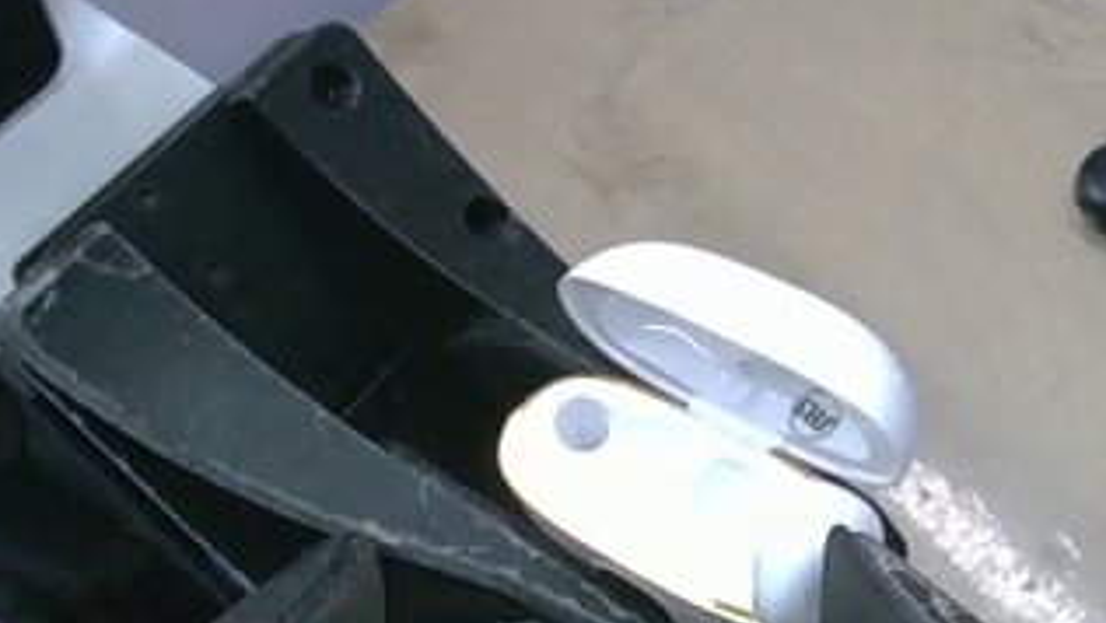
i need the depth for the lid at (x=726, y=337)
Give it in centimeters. 17.1
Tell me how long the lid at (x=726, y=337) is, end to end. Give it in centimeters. 4.9
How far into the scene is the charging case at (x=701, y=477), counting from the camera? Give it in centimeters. 17.7
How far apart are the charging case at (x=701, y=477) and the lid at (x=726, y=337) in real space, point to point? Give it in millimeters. 19
